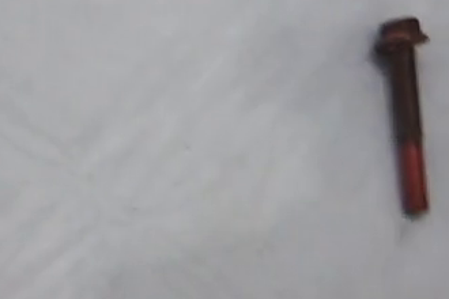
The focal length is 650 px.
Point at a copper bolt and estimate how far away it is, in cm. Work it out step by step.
Location: (402, 34)
Edges: (402, 18), (402, 192)
Size in the image = 192 - 18 = 174 px
True size ≈ 6.1 cm
Distance = focal length × true size / size in the image = 650 × 6.1 / 174 = 22.8 cm
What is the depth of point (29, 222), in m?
0.206
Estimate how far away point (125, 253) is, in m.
0.216
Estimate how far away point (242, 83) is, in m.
0.225
